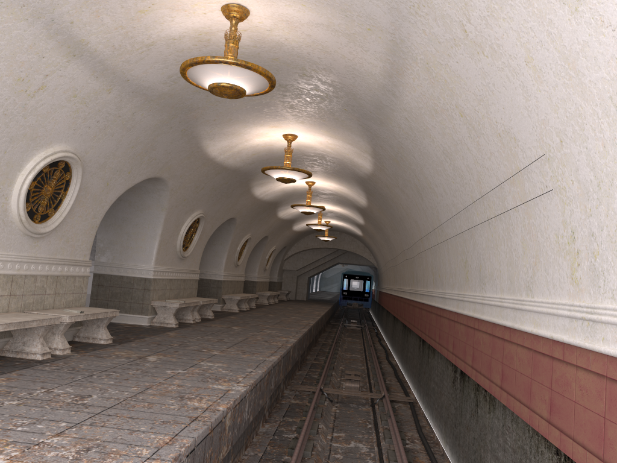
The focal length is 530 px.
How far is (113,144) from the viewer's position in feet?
25.4

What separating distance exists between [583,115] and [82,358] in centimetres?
618

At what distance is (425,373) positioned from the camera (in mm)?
10292

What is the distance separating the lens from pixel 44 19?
198 inches

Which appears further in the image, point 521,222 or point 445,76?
point 445,76

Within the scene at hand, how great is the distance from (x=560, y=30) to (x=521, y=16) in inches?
13.9

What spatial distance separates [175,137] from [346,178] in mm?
5424

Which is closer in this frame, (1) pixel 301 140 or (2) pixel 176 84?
(2) pixel 176 84

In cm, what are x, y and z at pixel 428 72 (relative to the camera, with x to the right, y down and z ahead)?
(111, -147, 494)

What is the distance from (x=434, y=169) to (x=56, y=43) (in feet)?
14.9

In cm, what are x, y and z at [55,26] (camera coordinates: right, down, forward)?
(-246, -199, 519)

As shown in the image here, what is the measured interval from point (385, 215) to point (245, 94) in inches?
345

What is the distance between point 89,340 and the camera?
26.4 feet

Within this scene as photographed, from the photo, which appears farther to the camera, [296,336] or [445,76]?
[296,336]

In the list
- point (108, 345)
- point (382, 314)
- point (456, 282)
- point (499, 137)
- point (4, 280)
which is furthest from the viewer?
point (382, 314)

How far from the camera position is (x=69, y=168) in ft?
23.5

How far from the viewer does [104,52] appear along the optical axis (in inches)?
234

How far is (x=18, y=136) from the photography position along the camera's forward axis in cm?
600

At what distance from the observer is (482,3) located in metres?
3.39

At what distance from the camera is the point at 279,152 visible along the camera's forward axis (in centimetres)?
1182

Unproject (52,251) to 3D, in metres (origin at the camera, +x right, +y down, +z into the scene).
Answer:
(-3.56, 0.27, 7.43)

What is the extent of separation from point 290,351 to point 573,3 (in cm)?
811

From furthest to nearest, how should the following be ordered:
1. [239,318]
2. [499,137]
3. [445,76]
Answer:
[239,318], [445,76], [499,137]
